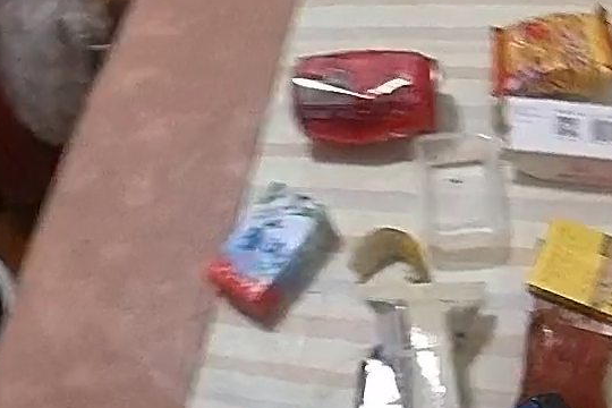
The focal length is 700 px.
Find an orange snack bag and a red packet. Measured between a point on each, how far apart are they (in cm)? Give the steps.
Orange snack bag: at (552, 51), depth ≈ 49.5 cm
Red packet: at (362, 96), depth ≈ 50.0 cm
Gap in the image plane ≈ 16.2 cm
Depth gap = 50.0 - 49.5 = 0.5 cm
Straight-line distance = √(gap in the image plane² + depth gap²) = √(16.2² + 0.5²) = 16.2 cm
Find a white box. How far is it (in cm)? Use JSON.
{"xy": [574, 139], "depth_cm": 44.3}
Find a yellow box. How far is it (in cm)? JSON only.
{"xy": [608, 278], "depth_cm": 40.7}
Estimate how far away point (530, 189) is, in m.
0.47
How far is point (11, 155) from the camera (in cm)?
106.7
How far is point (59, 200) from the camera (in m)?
0.63
